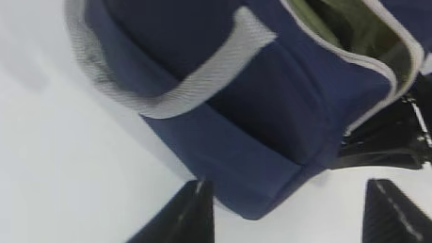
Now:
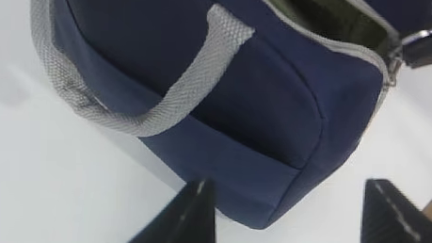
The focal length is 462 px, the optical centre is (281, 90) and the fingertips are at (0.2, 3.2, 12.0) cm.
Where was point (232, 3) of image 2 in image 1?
[259, 7]
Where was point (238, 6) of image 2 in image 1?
[264, 10]
